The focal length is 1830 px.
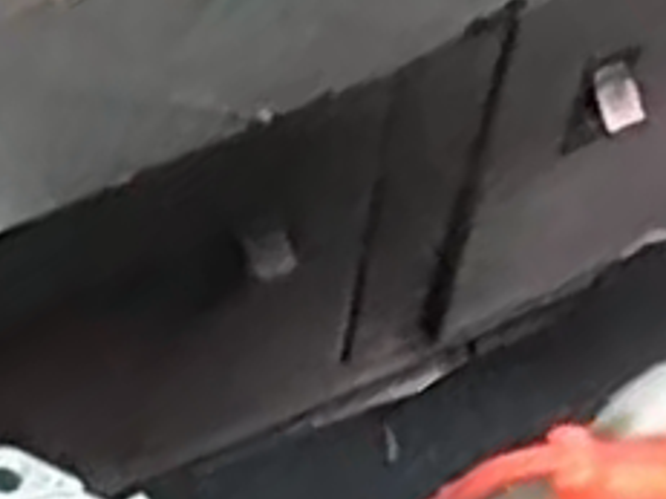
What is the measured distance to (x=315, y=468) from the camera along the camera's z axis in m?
0.61

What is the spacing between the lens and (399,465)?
0.61 metres

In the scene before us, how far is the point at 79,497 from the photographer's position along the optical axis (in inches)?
20.84

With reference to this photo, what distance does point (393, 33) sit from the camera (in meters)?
0.44

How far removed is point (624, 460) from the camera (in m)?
0.38

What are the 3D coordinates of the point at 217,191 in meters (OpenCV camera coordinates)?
(-0.053, -0.027, 0.845)

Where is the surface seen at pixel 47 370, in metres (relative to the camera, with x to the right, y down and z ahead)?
(-0.141, 0.060, 0.897)

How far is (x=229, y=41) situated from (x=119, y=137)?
34 millimetres

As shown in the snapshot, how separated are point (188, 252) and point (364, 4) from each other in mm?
459

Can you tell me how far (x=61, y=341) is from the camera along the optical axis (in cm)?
89.1

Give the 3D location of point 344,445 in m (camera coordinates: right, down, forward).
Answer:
(0.004, 0.066, 0.615)

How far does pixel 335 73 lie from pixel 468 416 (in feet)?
0.70

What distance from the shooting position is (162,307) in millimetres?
886

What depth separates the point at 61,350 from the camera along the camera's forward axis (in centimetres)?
89.5

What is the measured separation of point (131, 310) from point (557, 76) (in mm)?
241

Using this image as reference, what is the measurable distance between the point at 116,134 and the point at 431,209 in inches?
17.93

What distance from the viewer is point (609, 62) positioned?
0.78 meters
